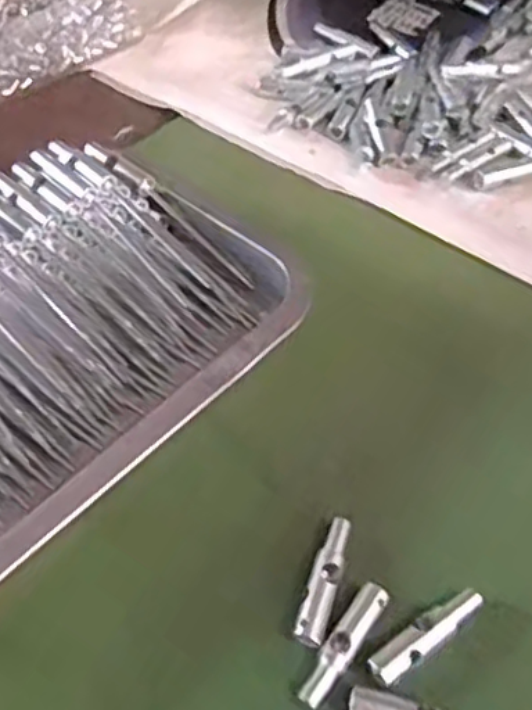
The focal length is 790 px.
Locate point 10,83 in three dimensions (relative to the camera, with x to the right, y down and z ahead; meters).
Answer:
(-0.183, -0.194, 0.538)

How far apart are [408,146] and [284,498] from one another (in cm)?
24.0

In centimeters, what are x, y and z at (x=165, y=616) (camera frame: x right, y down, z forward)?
(-4.2, 10.6, 33.0)

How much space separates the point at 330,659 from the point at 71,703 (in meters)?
0.099

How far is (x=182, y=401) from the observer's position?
33.9cm

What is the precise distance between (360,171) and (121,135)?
166 mm

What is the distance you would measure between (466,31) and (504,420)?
319 mm

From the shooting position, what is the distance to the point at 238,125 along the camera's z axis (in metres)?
0.502

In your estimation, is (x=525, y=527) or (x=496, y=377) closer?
(x=525, y=527)

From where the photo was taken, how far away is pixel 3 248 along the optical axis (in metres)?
0.371

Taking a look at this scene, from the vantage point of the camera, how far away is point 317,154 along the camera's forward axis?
0.487 metres

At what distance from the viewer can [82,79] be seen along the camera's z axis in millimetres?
560

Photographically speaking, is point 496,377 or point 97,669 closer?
point 97,669

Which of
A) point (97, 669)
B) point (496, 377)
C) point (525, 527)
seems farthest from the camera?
point (496, 377)

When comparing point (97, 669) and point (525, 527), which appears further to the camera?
point (525, 527)

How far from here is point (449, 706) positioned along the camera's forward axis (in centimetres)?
30.8

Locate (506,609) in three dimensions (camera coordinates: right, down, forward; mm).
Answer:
(93, 99, 329)

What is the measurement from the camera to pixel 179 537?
13.96 inches

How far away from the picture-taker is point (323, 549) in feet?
1.089

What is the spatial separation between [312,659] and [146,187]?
9.85 inches

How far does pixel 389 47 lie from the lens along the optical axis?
551 millimetres

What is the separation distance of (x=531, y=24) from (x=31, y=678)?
0.510 m

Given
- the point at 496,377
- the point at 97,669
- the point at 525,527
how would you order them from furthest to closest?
the point at 496,377 > the point at 525,527 > the point at 97,669
